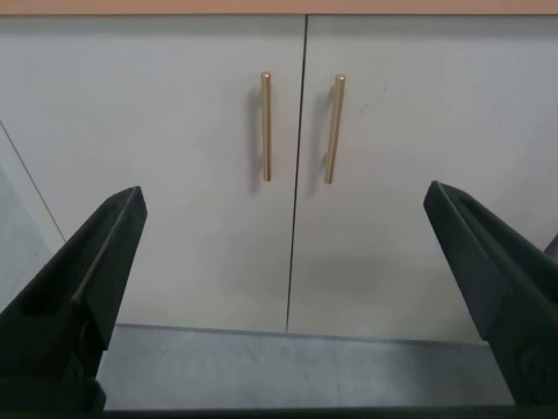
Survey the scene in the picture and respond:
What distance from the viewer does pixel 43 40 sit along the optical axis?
385 mm

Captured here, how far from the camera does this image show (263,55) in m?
0.399

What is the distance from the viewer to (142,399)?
2.561 ft

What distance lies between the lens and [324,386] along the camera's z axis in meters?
0.824

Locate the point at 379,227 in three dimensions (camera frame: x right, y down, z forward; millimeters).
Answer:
(152, 27, 582)

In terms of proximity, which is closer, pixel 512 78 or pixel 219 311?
pixel 512 78

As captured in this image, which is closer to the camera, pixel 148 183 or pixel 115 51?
pixel 115 51

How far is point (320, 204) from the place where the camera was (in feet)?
1.807

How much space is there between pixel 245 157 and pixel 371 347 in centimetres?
62.4

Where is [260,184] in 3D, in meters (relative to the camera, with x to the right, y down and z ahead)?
(-0.026, -0.035, 0.525)

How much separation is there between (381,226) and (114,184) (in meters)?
0.398

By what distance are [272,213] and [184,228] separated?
5.63 inches

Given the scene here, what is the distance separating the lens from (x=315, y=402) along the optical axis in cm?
80.0

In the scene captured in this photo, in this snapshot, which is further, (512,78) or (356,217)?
(356,217)

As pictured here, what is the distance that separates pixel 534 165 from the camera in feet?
1.643

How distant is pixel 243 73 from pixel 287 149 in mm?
113

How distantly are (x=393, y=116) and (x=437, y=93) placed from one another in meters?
0.052

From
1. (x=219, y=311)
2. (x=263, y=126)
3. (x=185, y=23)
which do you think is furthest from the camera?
(x=219, y=311)

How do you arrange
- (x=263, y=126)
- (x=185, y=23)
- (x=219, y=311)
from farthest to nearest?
(x=219, y=311) > (x=263, y=126) > (x=185, y=23)

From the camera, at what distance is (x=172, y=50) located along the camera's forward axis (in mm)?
395

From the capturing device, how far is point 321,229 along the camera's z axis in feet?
1.927

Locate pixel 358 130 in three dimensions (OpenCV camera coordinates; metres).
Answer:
(0.096, -0.096, 0.466)

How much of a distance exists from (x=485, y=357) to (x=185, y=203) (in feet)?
2.623
